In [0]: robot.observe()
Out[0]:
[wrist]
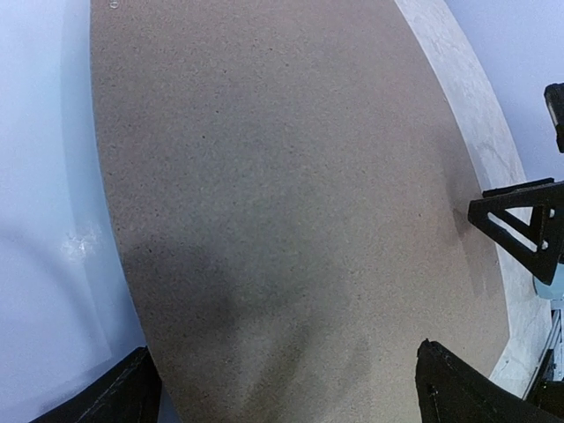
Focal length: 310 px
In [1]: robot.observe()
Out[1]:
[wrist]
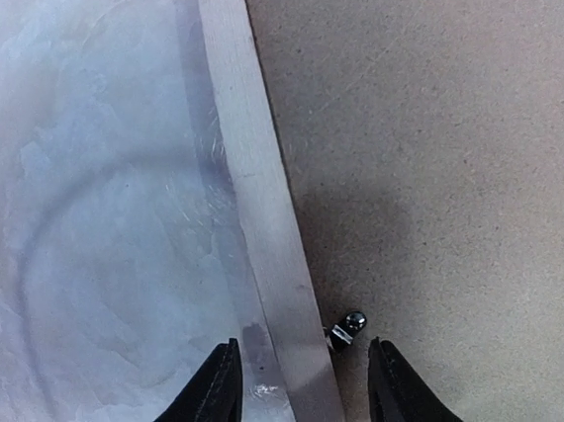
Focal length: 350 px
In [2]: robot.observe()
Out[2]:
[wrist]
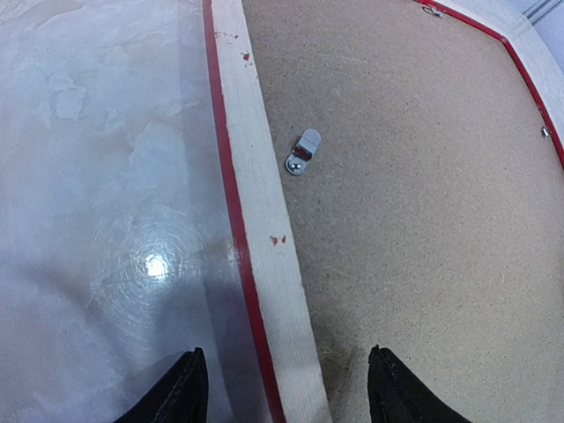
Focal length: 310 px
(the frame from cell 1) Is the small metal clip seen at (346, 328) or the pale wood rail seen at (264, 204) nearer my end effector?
It would be the small metal clip.
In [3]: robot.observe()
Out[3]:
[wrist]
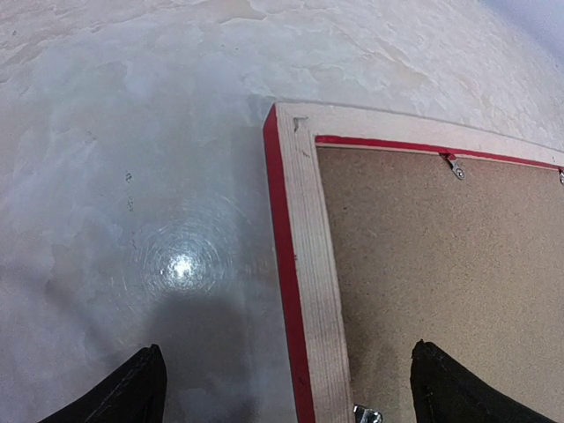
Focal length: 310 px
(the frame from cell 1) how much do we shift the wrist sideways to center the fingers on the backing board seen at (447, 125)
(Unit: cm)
Looks like 4.8cm right.
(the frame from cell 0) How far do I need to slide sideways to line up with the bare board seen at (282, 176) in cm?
Around 0.1cm left.
